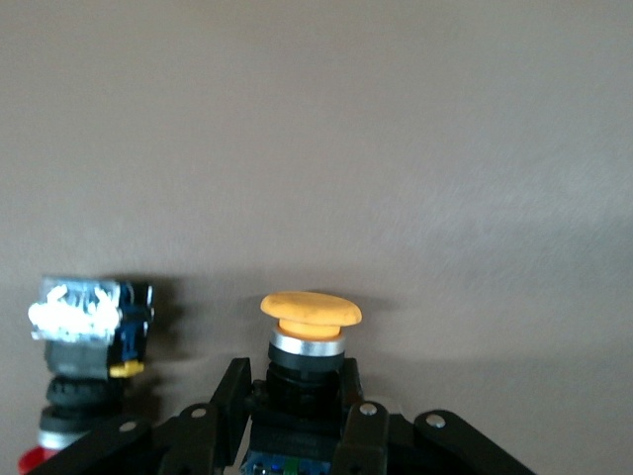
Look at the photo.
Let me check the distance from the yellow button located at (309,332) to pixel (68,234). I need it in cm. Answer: About 13.1 cm.
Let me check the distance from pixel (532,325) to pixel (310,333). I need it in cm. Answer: About 10.0 cm.
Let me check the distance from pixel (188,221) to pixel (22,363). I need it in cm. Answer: About 10.6 cm.
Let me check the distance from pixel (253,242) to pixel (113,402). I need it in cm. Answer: About 8.8 cm.
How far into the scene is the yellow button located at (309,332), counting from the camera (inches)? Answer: About 5.5 in.
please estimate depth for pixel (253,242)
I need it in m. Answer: About 0.177 m.
